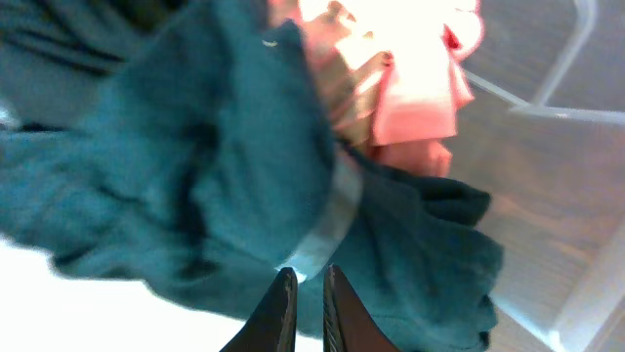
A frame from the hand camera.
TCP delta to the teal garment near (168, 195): left by 53 millimetres / up by 15 millimetres / forward by 33 millimetres
